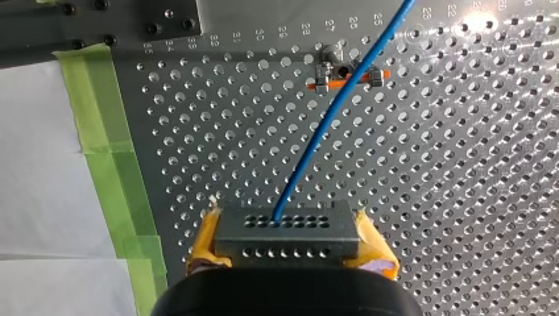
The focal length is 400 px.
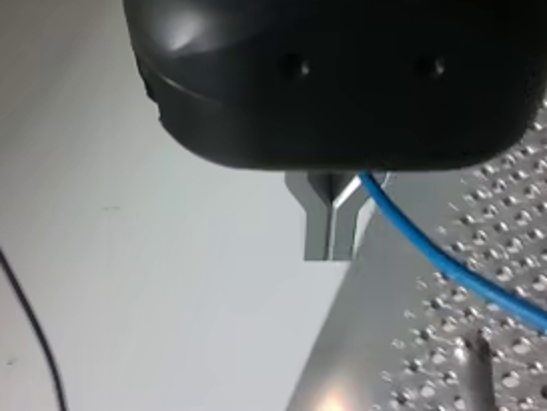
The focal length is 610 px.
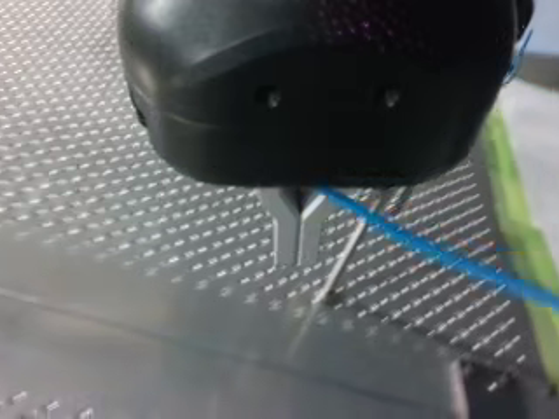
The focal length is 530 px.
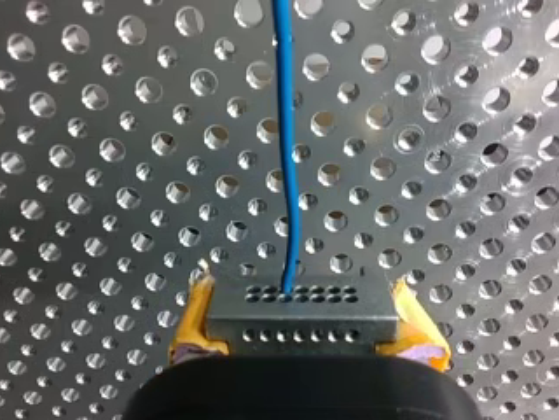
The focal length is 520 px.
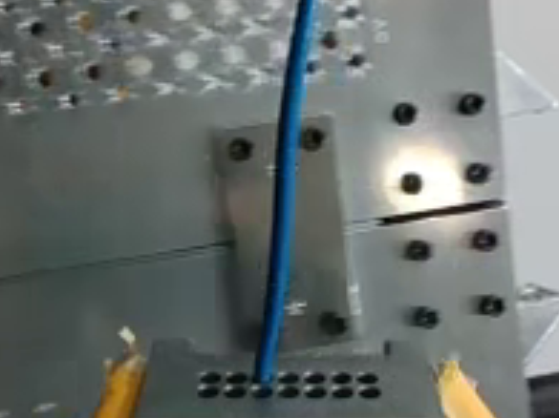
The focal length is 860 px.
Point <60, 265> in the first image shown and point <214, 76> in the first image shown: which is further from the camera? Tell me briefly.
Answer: Point <60, 265> in the first image shown, by depth.
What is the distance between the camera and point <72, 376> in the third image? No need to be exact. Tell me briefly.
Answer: Maybe 329 millimeters.
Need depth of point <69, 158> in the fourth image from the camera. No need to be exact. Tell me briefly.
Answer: Roughly 208 millimeters.
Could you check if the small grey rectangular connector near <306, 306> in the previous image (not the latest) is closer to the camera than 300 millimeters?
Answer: Yes
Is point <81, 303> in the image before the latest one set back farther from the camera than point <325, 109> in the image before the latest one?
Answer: Yes
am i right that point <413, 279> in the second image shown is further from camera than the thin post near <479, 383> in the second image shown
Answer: Yes
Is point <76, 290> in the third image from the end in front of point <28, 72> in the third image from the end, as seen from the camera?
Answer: Yes
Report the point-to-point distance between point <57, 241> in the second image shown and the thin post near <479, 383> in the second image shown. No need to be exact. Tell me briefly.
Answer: That's roughly 1300 millimeters.
